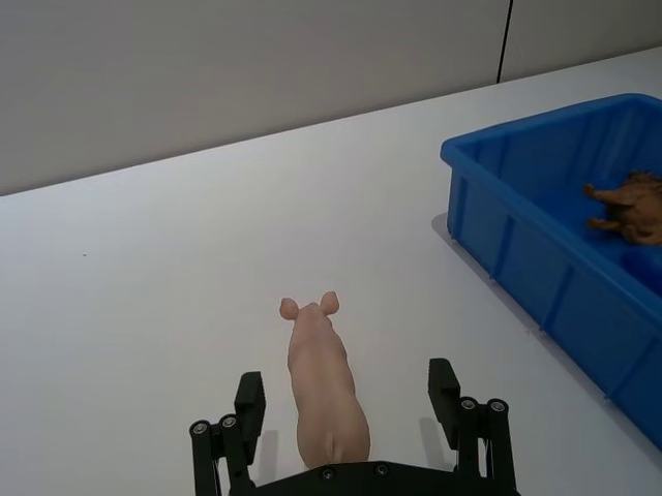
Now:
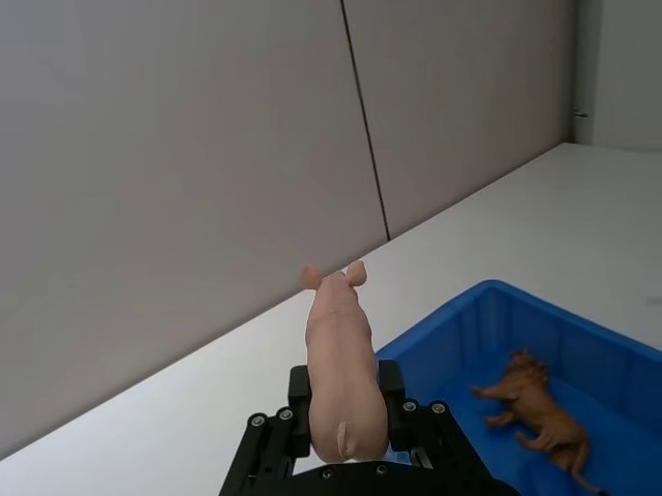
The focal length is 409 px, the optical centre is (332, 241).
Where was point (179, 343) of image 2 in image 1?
[267, 117]
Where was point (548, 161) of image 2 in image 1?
out of view
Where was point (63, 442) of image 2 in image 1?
[152, 168]
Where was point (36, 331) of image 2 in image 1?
[144, 49]
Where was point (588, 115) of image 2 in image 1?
out of view
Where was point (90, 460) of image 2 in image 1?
[176, 184]
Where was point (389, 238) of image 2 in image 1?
[499, 80]
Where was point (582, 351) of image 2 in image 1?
out of view
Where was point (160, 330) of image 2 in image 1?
[254, 96]
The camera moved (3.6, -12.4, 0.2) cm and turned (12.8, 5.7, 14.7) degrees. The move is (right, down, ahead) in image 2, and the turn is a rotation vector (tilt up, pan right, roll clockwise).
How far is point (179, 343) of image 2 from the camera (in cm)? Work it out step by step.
Same point in image 1: (267, 117)
Lens distortion: small
Corrected for the turn = (267, 117) rotated by (-12.8, -5.7, -14.7) degrees = (210, 234)
Disparity in y = 234 - 343 = -109 px
Pixels from centre = 234 - 241 = -7 px
Depth = (focal length * move down - pixels from centre * move ahead) / disparity = (409 * (-12.4) - (-7) * 0.2) / (-109) = (-5071.6 - (-1.4)) / (-109) = -5070.2 / (-109) = 46.5 cm
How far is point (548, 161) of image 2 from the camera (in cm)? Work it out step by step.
Same point in image 1: out of view, so can't triangulate
Estimated depth ~ 69.2 cm
